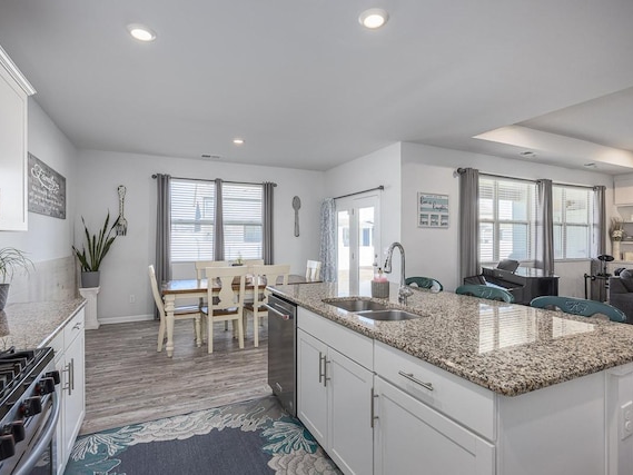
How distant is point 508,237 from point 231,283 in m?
4.73

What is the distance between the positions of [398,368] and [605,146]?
683 cm

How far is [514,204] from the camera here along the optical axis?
6.06 meters

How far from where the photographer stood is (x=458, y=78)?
2957 mm

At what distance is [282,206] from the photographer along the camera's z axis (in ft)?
21.7

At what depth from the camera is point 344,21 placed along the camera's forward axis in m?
2.18

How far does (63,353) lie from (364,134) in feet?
12.6

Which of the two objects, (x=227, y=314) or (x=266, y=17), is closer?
(x=266, y=17)

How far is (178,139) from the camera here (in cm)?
475

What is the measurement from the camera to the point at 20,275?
121 inches

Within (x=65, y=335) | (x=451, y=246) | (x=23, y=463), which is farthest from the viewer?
(x=451, y=246)

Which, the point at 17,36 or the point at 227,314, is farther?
the point at 227,314

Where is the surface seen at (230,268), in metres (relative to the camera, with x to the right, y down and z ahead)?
(-0.98, 0.36, 3.99)

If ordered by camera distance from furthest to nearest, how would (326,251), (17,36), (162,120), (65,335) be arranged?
(326,251)
(162,120)
(17,36)
(65,335)

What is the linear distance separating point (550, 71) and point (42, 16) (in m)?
3.64

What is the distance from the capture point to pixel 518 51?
2.52 meters

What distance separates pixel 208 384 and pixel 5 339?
1.82 metres

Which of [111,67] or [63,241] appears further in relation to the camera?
[63,241]

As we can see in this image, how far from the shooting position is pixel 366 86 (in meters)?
3.11

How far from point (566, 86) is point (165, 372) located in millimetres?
4551

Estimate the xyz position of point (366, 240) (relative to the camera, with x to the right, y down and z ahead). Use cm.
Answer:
(83, 5, 580)

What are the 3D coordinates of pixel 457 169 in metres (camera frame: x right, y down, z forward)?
(2.15, -1.03, 5.30)

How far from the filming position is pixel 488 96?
3.32m
